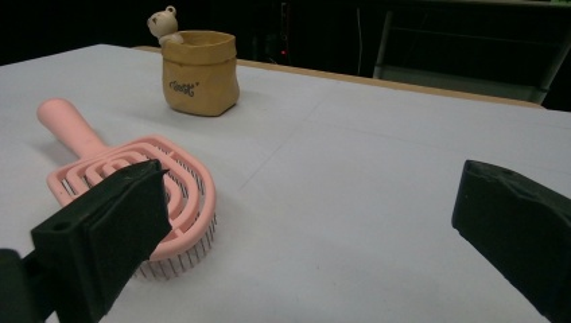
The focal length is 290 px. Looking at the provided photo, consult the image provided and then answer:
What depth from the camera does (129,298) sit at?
5.67 inches

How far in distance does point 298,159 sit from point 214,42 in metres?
0.181

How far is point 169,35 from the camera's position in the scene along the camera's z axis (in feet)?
0.942

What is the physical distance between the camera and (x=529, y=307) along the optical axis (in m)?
0.139

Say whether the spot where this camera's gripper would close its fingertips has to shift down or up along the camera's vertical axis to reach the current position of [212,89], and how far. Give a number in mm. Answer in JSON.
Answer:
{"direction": "up", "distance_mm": 84}

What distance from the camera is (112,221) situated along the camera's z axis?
0.203ft

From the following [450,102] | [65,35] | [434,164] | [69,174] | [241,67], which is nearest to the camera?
[69,174]

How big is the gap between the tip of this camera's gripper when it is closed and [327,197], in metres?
0.100

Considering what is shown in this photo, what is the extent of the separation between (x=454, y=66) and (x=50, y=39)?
5.771ft

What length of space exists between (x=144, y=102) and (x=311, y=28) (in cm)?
154.4

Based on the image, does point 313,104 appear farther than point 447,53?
No

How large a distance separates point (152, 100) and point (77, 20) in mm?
1179

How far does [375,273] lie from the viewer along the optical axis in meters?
0.155

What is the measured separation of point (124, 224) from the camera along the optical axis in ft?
0.216

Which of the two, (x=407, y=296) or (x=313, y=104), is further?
(x=313, y=104)

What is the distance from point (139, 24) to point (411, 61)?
1.369 m

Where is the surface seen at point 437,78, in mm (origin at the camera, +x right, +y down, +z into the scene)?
(770, -422, 1466)

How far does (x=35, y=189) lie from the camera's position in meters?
0.214

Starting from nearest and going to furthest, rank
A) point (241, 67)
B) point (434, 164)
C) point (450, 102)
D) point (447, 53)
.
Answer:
point (434, 164) < point (450, 102) < point (241, 67) < point (447, 53)

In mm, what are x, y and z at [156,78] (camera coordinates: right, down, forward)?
(-186, -122, 425)

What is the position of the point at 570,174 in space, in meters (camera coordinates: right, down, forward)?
(0.228, 0.010, 0.232)

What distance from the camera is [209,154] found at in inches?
10.12

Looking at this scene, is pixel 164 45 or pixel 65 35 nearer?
pixel 164 45

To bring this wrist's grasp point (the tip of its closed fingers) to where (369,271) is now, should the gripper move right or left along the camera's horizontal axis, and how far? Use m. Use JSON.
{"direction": "right", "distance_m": 0.037}

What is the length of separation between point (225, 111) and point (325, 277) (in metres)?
0.232

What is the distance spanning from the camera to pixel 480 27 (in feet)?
4.312

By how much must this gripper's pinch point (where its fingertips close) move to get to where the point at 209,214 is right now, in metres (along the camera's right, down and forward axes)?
(-0.049, 0.019, 0.042)
